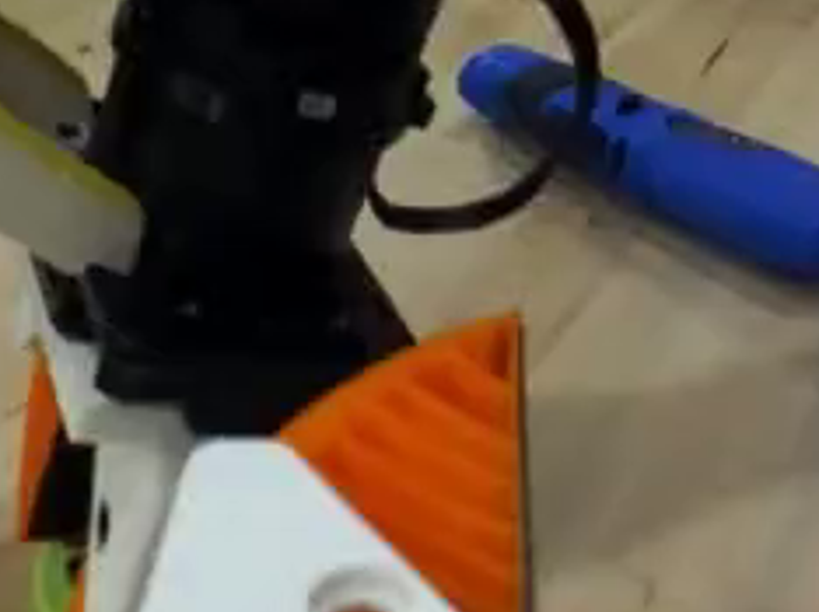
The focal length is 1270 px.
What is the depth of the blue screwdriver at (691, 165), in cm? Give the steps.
True size ≈ 4.3 cm
Edges: (668, 222), (708, 124)
Size in the image = √((708 - 668)² + (222 - 124)²) = 106 px
Distance = focal length × true size / size in the image = 1270 × 4.3 / 106 = 51.5 cm
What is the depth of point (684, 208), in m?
0.51
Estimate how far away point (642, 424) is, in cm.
43.3
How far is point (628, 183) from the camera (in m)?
0.53
